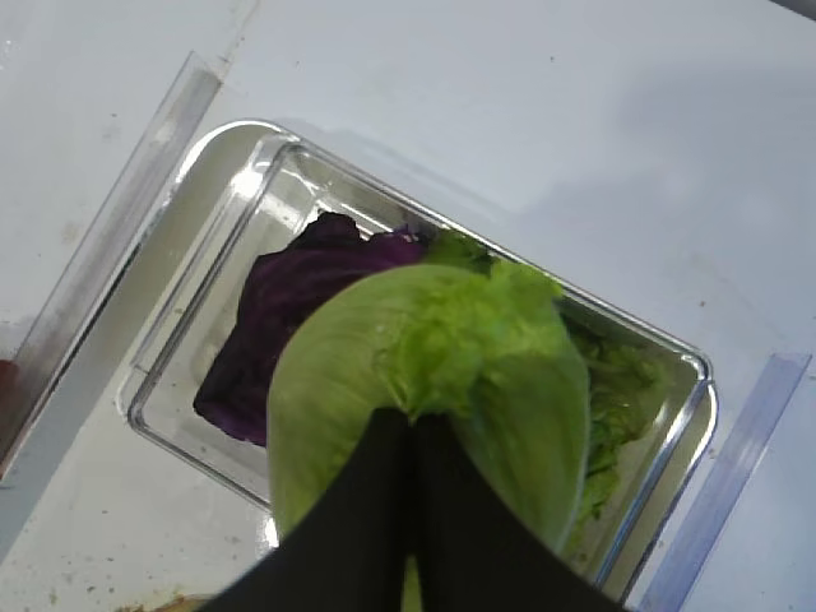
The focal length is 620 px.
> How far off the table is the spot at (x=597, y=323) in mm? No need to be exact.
approximately 29 millimetres
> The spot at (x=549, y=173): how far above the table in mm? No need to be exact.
approximately 0 millimetres
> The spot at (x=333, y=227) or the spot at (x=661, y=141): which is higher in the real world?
the spot at (x=333, y=227)
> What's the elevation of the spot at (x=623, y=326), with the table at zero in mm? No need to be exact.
approximately 37 millimetres
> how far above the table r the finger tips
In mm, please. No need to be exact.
approximately 173 millimetres
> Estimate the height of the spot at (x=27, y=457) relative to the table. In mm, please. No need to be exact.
approximately 16 millimetres
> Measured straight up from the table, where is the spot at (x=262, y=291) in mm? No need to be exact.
approximately 40 millimetres
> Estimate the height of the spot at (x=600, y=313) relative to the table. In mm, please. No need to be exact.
approximately 34 millimetres
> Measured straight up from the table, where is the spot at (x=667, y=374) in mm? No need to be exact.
approximately 34 millimetres
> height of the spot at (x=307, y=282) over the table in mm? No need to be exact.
approximately 44 millimetres
